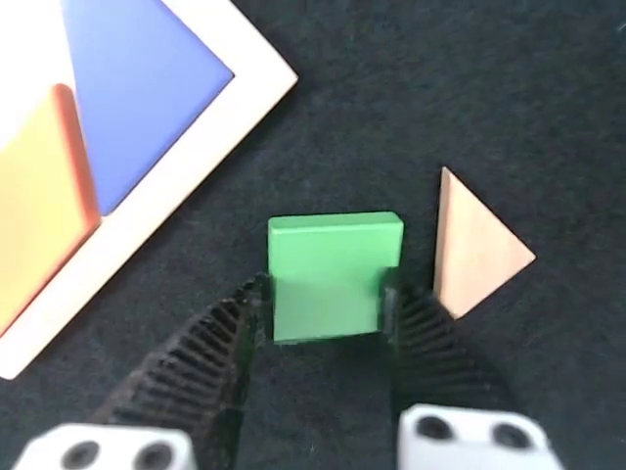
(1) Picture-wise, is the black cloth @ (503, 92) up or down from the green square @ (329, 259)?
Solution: Up
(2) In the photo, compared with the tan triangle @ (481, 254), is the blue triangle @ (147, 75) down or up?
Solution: Up
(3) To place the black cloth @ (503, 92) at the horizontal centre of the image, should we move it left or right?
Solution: Left
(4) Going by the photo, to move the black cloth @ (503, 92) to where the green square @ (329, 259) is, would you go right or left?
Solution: Left
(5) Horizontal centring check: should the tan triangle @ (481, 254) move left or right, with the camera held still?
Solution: Left
